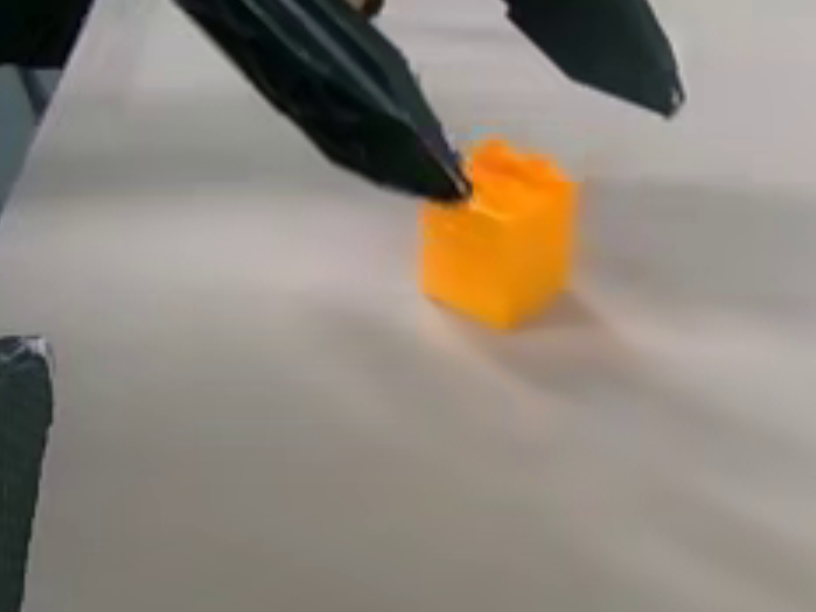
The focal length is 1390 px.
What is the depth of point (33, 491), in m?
0.095
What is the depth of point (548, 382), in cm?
34.8
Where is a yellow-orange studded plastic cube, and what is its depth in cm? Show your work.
Location: (499, 253)
Opposite edges: (472, 316), (530, 155)
Apparent size = sqrt((530 - 472)^2 + (316 - 155)^2) = 171 px
Physical size ≈ 4.5 cm
Depth = focal length * physical size / apparent size = 1390 * 4.5 / 171 = 36.6 cm
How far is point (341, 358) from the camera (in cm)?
35.6
